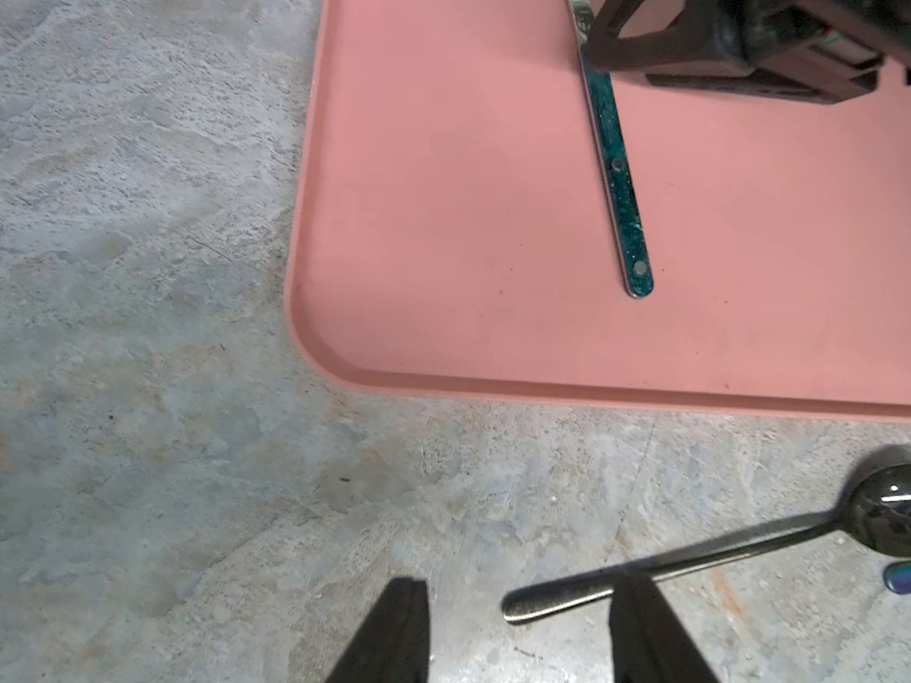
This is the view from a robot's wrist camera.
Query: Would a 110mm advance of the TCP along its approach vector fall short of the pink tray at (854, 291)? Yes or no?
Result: Yes
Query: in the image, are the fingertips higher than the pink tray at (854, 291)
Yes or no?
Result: No
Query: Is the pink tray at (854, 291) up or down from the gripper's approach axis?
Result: Down
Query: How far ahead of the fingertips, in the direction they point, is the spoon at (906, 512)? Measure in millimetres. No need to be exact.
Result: 97mm
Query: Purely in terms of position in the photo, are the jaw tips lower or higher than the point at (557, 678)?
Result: Higher
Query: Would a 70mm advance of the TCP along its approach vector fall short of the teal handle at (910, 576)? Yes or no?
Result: Yes
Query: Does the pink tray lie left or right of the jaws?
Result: Right
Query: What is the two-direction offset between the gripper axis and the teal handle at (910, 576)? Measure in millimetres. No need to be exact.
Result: Right by 175mm and down by 120mm
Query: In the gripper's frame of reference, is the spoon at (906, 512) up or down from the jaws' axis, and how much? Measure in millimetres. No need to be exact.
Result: Down by 86mm
